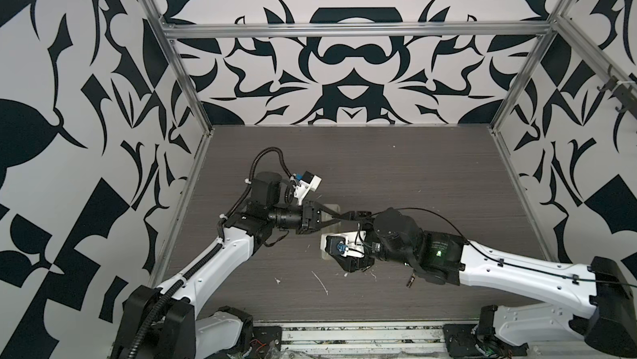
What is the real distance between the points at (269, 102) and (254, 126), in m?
0.139
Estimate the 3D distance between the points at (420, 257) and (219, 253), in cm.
35.4
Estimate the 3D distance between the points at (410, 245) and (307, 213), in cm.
24.8
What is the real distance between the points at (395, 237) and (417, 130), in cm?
77.9
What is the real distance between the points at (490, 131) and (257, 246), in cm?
104.1
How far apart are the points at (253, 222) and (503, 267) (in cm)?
45.4
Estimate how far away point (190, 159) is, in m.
1.173
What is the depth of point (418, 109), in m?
1.223
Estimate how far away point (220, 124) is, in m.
1.267
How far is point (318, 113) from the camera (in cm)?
122.7
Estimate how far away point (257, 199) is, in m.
0.652
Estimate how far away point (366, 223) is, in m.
0.636
